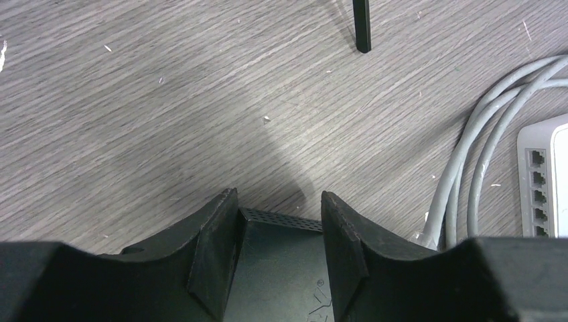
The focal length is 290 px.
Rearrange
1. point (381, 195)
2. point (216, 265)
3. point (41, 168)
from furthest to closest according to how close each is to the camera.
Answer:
1. point (381, 195)
2. point (41, 168)
3. point (216, 265)

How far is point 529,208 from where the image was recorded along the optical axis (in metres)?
0.221

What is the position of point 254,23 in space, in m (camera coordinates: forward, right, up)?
(0.145, -0.015, 0.070)

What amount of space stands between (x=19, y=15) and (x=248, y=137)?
4.13 inches

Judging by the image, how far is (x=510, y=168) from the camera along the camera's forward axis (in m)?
0.218

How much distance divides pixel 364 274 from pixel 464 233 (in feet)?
0.604

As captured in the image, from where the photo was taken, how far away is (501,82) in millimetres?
203

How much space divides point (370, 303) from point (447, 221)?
16.5 cm

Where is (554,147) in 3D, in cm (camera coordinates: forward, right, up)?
(19.8, 18.7, 1.0)

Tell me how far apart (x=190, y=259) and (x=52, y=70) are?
109 mm

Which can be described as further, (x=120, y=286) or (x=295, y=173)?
(x=295, y=173)

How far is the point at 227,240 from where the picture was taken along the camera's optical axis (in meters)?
0.113

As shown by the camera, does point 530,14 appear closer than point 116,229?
No

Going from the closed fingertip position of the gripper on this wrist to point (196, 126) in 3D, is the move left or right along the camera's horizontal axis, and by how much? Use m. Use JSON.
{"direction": "left", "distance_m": 0.040}

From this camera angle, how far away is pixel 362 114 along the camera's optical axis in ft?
0.560

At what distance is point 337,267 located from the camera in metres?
0.097

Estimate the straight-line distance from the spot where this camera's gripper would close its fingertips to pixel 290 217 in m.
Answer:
0.016

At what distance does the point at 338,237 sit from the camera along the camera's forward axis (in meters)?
0.095

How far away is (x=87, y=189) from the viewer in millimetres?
129

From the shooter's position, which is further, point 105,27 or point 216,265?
point 105,27

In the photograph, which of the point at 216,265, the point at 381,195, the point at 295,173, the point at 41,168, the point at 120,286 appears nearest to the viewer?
the point at 120,286

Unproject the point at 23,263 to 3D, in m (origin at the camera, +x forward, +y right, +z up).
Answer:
(0.033, -0.030, -0.011)

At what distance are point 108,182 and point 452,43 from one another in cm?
21.7

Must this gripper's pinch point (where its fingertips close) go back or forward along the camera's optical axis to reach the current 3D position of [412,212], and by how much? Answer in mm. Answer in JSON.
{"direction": "forward", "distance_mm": 41}

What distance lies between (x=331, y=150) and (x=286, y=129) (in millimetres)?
30

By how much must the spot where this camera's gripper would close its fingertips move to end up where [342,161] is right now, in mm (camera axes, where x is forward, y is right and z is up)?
(20, 37, 19)

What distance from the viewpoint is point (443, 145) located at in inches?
7.62
